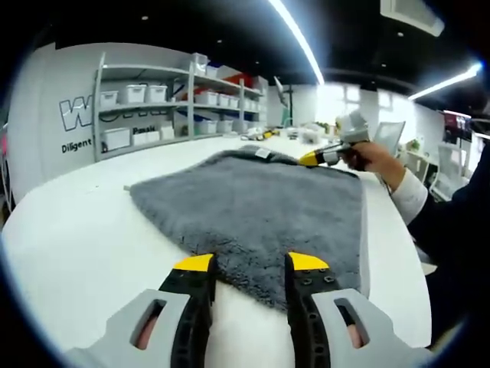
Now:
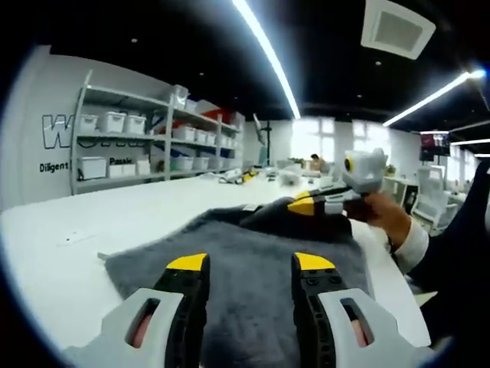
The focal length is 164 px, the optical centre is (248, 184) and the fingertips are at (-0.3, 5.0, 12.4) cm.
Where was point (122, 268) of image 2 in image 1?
[145, 189]
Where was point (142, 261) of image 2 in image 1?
[162, 183]
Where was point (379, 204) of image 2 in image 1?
[367, 150]
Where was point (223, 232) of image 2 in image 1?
[235, 165]
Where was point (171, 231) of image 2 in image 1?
[190, 166]
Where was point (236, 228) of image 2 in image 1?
[248, 161]
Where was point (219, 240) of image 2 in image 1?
[231, 169]
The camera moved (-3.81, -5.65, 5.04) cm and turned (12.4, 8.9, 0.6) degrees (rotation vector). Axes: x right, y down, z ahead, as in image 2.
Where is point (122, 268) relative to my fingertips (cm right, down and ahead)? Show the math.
Same point in image 1: (145, 189)
Lens distortion: too large to triangulate
Depth: about 15.0 cm
Right of the camera: about -17.0 cm
Down from the camera: about 11.5 cm
From the fingertips = (right, down, depth) - fingertips = (-17.0, 11.5, 15.0) - (-0.3, 5.0, 12.4) = (-16.7, 6.5, 2.6) cm
Would the fingertips close on that exact spot? no
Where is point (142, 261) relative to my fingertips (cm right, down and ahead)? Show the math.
Same point in image 1: (162, 183)
Lens distortion: too large to triangulate
Depth: about 18.2 cm
Right of the camera: about -15.5 cm
Down from the camera: about 11.2 cm
From the fingertips = (right, down, depth) - fingertips = (-15.5, 11.2, 18.2) - (-0.3, 5.0, 12.4) = (-15.2, 6.2, 5.8) cm
Would the fingertips close on that exact spot? no
